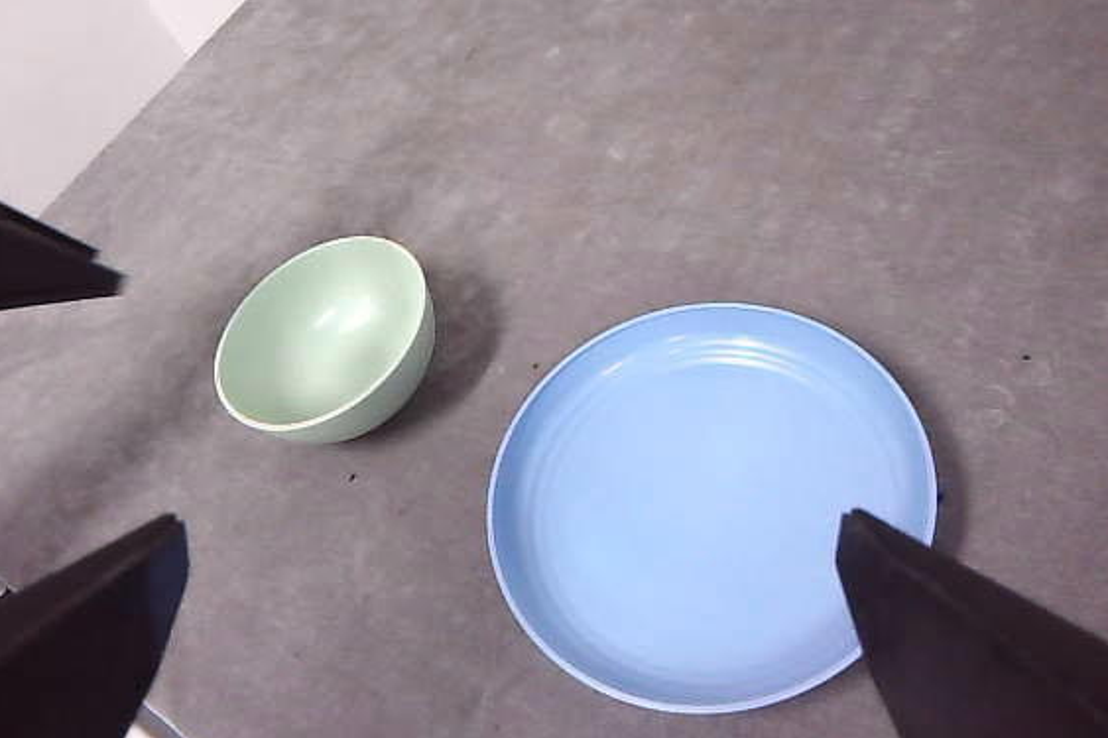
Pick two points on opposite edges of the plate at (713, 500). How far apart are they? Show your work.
Actual span ≈ 19.7 cm
Edges: (591, 686), (821, 324)
Span in pixels = √((821 - 591)² + (686 - 324)²) = 429 px
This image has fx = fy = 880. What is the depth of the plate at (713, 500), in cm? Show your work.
Depth = focal length × actual span / span in pixels = 880 × 19.7 / 429 = 40.4 cm
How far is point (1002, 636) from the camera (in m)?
0.09
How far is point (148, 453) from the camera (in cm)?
58.0
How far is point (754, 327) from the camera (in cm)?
44.6
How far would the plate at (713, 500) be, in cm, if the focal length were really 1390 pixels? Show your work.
Depth = focal length × actual span / span in pixels = 1390 × 19.7 / 429 = 63.8 cm
